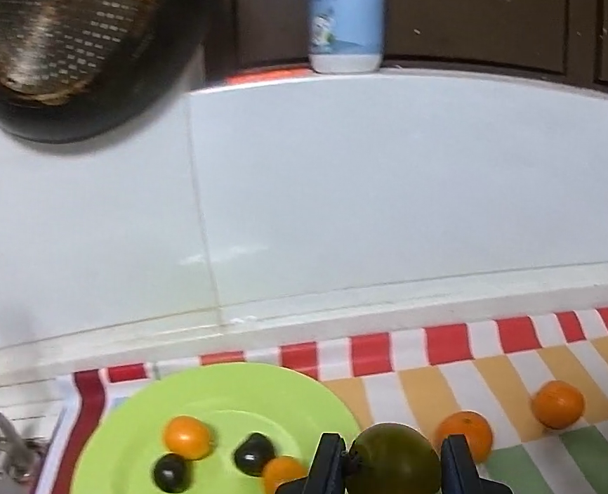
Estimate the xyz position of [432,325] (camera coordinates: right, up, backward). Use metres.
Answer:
(0.120, -0.072, -0.386)

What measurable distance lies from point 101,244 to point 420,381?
0.987 feet

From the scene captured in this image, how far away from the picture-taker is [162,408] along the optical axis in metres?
0.328

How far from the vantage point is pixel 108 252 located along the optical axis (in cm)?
35.0

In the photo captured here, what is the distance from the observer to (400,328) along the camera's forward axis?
1.261 ft

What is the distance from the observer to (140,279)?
36.2cm

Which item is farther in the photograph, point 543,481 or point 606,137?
point 606,137

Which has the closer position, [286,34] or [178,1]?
[178,1]

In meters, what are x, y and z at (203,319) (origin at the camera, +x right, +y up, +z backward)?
(-0.093, -0.062, -0.382)

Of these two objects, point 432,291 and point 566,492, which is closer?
point 566,492

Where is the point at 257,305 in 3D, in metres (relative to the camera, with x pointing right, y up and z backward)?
(-0.042, -0.051, -0.383)

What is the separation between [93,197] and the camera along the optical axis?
13.00 inches

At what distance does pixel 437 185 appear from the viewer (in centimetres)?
35.5

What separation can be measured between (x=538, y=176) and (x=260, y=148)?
0.249 metres

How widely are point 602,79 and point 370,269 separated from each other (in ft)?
1.148

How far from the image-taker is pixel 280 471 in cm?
23.9

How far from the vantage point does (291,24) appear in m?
0.357

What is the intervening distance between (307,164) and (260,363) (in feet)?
0.552

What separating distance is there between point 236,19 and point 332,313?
0.285 m

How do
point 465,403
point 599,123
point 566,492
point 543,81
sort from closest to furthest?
point 566,492 → point 465,403 → point 599,123 → point 543,81

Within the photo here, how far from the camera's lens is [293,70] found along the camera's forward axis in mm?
350

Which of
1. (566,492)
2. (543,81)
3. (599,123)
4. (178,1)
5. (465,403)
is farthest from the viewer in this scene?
(543,81)

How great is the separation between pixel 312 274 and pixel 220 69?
0.205m
